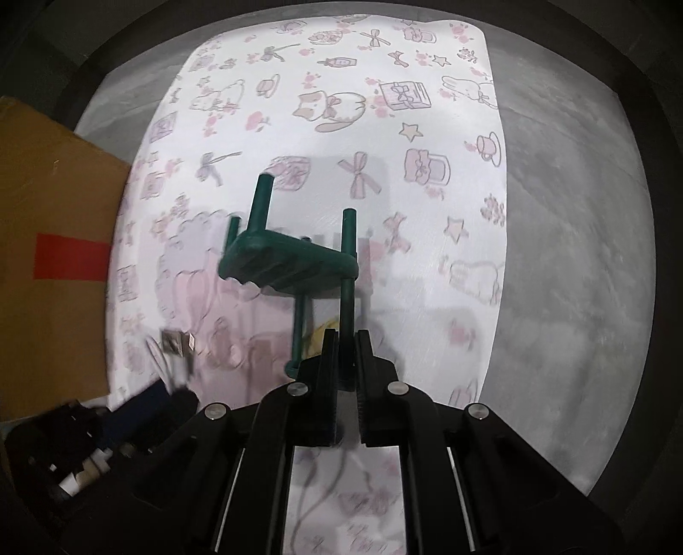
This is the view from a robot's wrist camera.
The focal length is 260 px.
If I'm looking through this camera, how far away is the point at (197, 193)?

~21 cm.

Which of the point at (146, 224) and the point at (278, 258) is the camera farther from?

The point at (146, 224).

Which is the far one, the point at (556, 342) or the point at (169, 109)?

The point at (169, 109).

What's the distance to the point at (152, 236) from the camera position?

~21 cm.

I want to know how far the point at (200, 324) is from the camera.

~20 cm.

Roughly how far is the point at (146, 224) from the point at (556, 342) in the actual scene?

~40 cm.

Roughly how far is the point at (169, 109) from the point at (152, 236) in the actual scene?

~17 cm.

